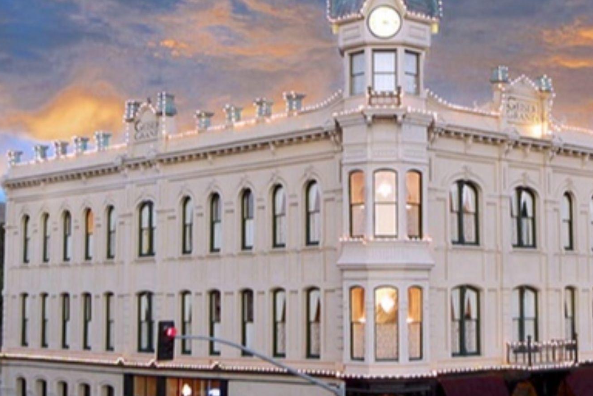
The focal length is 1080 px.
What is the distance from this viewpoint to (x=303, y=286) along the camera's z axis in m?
37.7

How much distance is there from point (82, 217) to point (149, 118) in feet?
22.6

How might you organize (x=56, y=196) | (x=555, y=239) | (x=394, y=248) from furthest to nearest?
(x=56, y=196)
(x=555, y=239)
(x=394, y=248)

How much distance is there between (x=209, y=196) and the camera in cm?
4211

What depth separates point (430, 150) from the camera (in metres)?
36.4

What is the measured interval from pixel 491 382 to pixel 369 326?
18.8 feet

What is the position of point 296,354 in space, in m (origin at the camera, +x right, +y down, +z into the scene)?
(-0.01, 5.52, 37.95)

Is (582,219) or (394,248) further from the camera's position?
(582,219)

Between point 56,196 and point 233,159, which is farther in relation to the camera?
point 56,196

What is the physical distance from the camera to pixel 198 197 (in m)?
42.5

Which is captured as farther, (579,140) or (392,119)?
(579,140)

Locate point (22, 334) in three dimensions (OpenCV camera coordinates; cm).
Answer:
(-1319, 658, 5317)

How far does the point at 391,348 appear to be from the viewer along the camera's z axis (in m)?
34.6

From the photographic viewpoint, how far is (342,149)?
35.9 meters

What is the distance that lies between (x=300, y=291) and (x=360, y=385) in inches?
184

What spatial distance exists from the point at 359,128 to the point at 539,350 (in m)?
11.0

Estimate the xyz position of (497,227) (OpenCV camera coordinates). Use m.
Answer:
(7.32, 1.08, 38.74)

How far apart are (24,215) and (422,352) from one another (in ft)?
83.8

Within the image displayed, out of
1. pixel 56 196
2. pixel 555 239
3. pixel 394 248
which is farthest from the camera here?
pixel 56 196

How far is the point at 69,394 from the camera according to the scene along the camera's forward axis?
160 feet

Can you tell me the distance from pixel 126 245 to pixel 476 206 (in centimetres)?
1572

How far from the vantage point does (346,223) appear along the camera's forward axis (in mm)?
35411

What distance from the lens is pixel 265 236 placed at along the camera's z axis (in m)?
39.4
